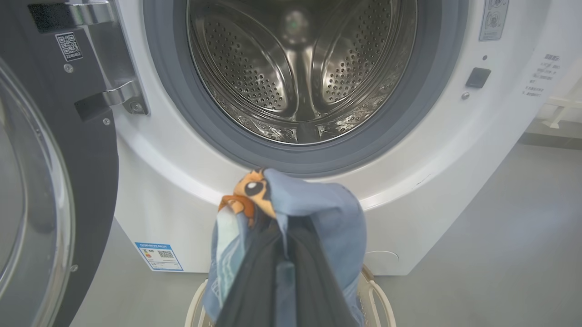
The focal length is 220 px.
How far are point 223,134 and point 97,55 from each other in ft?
0.46

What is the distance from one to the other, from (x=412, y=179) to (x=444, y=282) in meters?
0.37

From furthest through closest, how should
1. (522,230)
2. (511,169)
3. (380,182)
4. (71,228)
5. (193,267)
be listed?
(511,169) → (522,230) → (193,267) → (380,182) → (71,228)

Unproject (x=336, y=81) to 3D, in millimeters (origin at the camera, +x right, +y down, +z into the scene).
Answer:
(109, -180, 522)

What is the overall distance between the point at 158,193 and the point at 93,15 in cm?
21.8

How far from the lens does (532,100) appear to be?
239 mm

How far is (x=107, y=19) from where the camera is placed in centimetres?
17.9

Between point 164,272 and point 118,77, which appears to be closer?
point 118,77

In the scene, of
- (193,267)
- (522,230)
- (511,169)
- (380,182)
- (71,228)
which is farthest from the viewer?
(511,169)

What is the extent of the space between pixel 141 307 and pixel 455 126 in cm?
60.6

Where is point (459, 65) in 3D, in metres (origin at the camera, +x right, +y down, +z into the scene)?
(0.180, -0.098, 0.232)

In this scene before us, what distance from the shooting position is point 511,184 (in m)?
0.82

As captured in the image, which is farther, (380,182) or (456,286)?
(456,286)

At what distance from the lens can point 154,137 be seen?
0.27 metres

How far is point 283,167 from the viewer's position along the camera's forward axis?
317mm

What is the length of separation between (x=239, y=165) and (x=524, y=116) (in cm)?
35.4

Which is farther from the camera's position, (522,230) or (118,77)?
(522,230)

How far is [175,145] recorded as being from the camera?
279 millimetres

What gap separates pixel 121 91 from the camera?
212mm

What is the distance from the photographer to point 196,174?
309 mm

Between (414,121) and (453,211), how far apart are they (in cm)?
19.4

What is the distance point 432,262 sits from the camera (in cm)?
54.1

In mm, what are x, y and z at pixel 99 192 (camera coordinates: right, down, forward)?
(-183, 33, 210)
